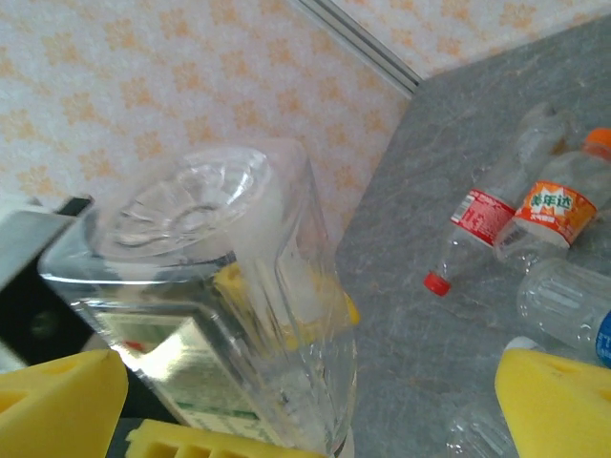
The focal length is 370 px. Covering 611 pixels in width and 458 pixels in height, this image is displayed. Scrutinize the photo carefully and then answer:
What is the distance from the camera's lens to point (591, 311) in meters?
0.272

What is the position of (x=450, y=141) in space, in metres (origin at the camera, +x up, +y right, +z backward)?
(0.138, 0.230, -0.608)

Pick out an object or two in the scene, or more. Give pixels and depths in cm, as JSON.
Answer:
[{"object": "red-labelled bottle", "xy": [480, 221], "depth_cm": 40.7}, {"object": "grey table", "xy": [410, 315], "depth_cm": 50.6}]

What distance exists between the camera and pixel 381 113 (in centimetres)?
82.7

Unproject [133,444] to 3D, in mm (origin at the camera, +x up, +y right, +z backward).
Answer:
(-70, -56, -118)

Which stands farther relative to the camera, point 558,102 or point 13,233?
point 558,102

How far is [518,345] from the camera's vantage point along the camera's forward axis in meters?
0.321

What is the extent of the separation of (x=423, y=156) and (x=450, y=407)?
16.20 inches

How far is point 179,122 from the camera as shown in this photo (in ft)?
2.221

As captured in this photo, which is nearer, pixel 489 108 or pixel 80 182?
pixel 489 108

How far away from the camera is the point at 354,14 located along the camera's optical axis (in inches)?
28.86

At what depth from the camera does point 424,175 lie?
62.5 centimetres

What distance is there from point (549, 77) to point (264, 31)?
49.3 centimetres

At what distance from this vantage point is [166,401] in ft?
0.374

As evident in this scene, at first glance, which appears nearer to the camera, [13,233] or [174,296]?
[174,296]

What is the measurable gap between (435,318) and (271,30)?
60.0 cm

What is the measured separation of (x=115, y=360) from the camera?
0.088m

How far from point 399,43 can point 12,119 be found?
69.9 cm
